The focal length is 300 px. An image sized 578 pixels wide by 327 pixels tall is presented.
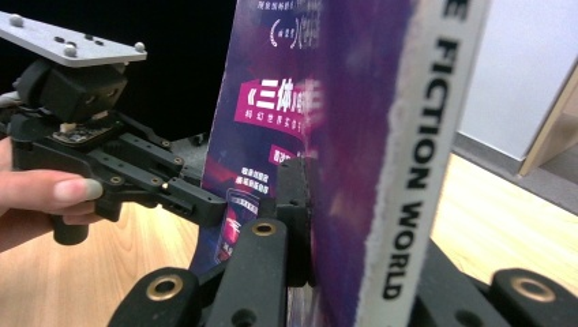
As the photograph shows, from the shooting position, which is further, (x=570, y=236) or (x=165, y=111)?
(x=165, y=111)

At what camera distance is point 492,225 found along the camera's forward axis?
0.344 meters

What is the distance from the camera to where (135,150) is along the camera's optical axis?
213mm

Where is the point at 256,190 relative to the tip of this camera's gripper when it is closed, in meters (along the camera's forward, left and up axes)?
(0.067, 0.028, -0.009)

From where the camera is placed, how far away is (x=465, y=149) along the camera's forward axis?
1519mm

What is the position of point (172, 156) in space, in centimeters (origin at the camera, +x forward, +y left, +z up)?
(22.1, 8.6, 0.6)

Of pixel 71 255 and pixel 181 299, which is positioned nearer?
pixel 181 299

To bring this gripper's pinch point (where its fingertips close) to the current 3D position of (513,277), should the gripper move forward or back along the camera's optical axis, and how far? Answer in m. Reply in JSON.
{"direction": "back", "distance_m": 0.053}

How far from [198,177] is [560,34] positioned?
1.439 metres

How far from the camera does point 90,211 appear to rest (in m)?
0.215

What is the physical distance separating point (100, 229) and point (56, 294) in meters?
0.085

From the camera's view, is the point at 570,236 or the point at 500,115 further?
the point at 500,115

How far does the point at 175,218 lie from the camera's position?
1.213 ft

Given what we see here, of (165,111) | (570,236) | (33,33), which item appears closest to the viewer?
(33,33)

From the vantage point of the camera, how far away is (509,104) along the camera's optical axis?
128.1cm

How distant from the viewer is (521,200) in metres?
0.376

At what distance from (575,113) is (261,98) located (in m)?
1.570

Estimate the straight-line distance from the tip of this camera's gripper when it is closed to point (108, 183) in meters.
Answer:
0.130

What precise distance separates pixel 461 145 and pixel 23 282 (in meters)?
1.712

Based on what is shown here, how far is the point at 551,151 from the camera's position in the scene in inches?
53.85

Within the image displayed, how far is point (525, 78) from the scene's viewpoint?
1198 mm

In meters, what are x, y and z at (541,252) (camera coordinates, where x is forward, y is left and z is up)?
(0.312, -0.270, -0.095)

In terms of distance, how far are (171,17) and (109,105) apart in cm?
108.4

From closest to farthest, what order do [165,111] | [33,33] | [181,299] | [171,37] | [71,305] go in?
[181,299] → [33,33] → [71,305] → [171,37] → [165,111]

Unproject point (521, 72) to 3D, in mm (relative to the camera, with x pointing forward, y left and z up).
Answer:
(1203, -957, 372)

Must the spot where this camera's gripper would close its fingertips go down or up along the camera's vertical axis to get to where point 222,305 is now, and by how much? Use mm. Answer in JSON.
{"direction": "down", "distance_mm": 18}

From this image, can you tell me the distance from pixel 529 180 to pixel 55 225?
1674mm
